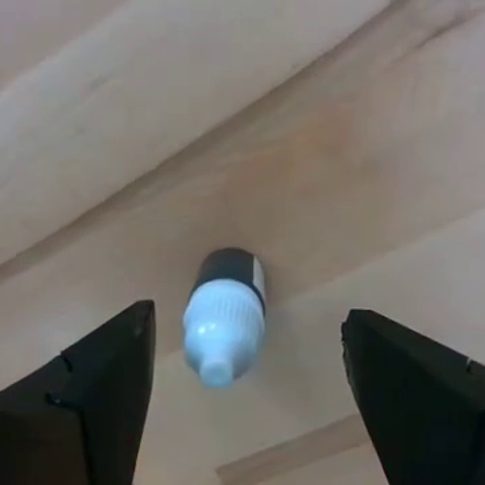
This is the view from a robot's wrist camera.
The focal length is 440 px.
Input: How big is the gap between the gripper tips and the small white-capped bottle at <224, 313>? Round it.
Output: 1 centimeter.
